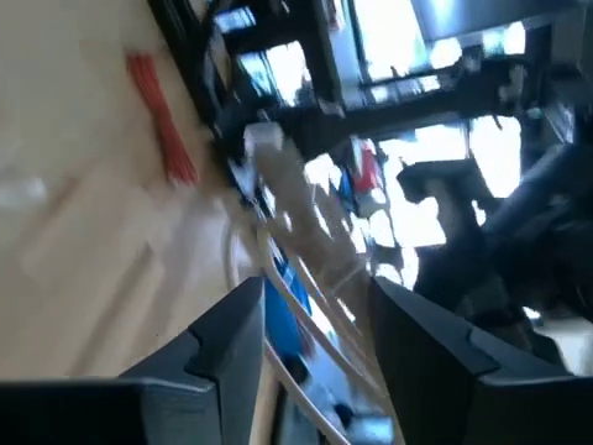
[request] How far does the camera sit from the surface at (75, 345)? Roughly is fine.
[reply] Roughly 304 mm from the viewpoint.
[request] Estimate the true distance between the surface at (284, 415) and the surface at (101, 141). Roughly is fine.
[reply] Straight line: 540 mm.
[request] Is the camera closer to the surface at (189, 218) than to the surface at (101, 141)?
[reply] no
[request] what depth is the surface at (284, 415) at
Roughly is fine.
[reply] Roughly 680 mm from the viewpoint.
[request] Camera distance of the surface at (430, 194)? Roughly is fine.
[reply] Around 242 mm.
[request] How far away from the viewer does the surface at (162, 244) sit? Roughly is fine.
[reply] About 429 mm.
[request] What's the depth to the surface at (167, 257)? Roughly is fine.
[reply] It's 437 mm away.
